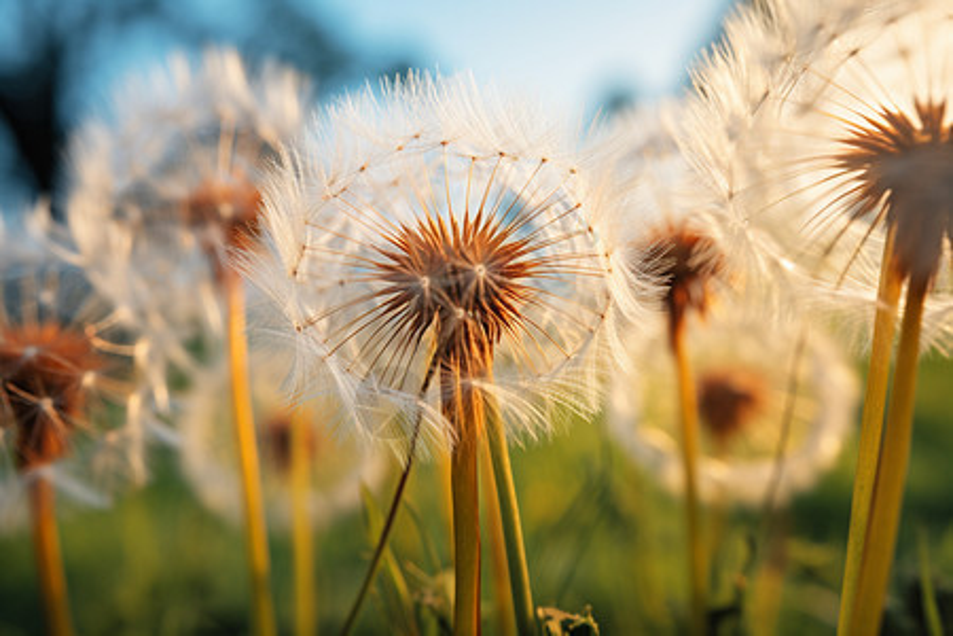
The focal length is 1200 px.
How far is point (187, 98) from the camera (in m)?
0.221
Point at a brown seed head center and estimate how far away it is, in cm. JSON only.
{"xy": [456, 285], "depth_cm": 14.3}
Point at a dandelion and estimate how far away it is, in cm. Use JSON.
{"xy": [742, 410], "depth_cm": 24.9}
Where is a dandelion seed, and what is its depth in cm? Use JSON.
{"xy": [437, 257], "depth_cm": 14.5}
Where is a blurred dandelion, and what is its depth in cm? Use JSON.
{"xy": [178, 185], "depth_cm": 21.4}
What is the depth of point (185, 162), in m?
0.217
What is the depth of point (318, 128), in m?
0.147
